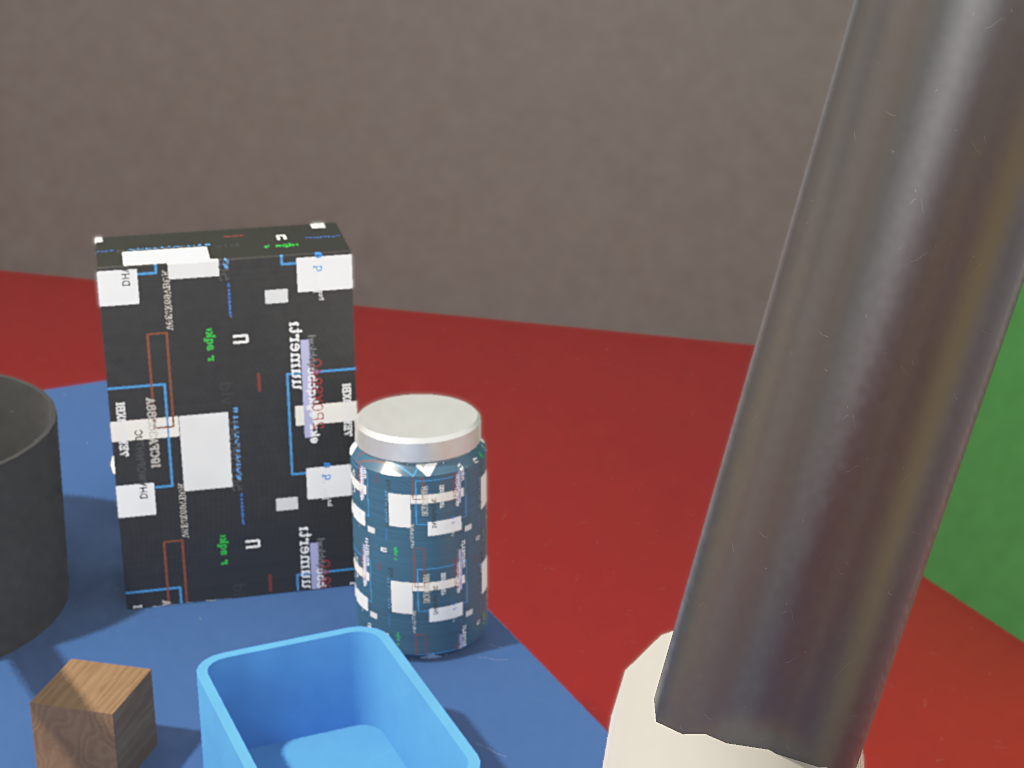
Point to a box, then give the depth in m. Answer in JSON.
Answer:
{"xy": [230, 410], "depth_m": 1.014}

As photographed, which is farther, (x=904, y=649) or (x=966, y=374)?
(x=904, y=649)

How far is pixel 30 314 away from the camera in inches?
135.58

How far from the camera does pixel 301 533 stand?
105.2 centimetres

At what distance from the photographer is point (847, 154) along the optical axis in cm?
42.5

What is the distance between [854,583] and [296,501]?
0.628 meters

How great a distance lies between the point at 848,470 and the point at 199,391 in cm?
62.2

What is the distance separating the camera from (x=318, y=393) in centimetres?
102.3

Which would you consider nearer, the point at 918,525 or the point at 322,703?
the point at 918,525

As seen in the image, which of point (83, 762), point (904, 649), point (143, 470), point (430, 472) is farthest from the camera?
point (904, 649)

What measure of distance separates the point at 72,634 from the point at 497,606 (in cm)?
132.7

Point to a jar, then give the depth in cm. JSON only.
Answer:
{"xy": [420, 523], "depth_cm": 95.2}

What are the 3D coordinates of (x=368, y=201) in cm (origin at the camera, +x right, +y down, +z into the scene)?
(-27.9, -35.5, 340.8)

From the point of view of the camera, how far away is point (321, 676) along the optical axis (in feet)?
2.952

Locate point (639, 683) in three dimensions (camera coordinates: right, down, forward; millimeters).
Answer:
(39, 91, 533)

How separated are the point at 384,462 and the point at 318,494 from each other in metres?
0.109

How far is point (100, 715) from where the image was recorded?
85.3 cm

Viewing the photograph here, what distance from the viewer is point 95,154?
11.658 ft

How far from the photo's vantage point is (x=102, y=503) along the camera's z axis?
3.886 feet
